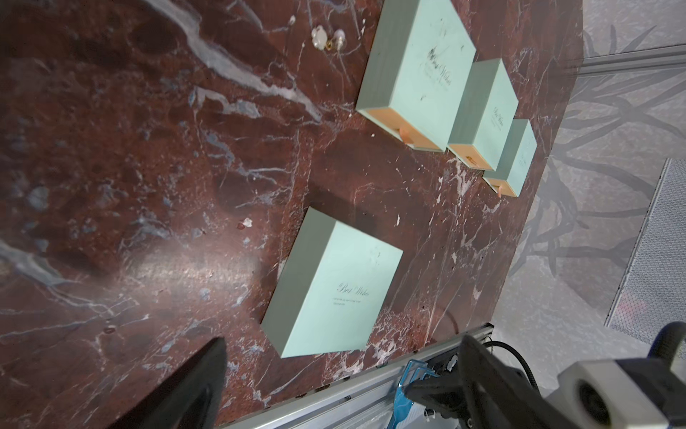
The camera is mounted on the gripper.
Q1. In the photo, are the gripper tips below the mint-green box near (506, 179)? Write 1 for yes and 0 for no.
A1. 1.

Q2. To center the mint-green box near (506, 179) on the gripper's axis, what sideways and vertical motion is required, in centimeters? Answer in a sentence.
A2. To center the mint-green box near (506, 179) on the tool axis, the gripper moves 24.9cm right and 3.4cm down.

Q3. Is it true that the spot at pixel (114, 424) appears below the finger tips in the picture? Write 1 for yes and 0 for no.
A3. 1.

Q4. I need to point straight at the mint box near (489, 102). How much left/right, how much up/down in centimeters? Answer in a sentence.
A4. In the plane perpendicular to the gripper's axis, the tool must move to align with the mint box near (489, 102) by 16.0cm right and 7.1cm up.

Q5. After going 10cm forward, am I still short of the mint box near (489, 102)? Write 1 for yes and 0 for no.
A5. 1

